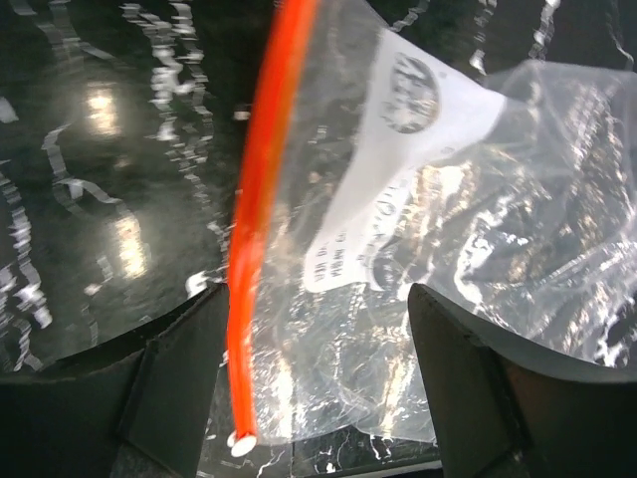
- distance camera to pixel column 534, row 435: 6.3 centimetres.
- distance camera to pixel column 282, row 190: 20.8 centimetres.
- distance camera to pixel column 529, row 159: 23.0 centimetres.
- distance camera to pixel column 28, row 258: 19.9 centimetres.
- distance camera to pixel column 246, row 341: 22.3 centimetres.
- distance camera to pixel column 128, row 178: 19.1 centimetres.
